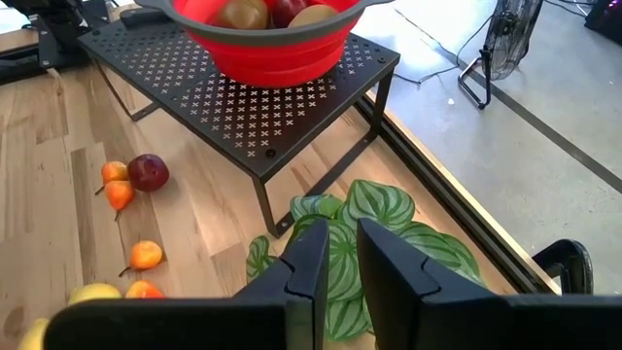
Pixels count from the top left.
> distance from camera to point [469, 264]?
21.9 cm
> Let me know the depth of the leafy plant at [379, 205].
23.6 cm
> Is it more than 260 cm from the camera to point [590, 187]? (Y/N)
N
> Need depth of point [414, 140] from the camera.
45.0 cm
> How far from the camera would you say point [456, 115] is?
167.4 cm
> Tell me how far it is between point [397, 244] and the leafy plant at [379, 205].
15.5 cm
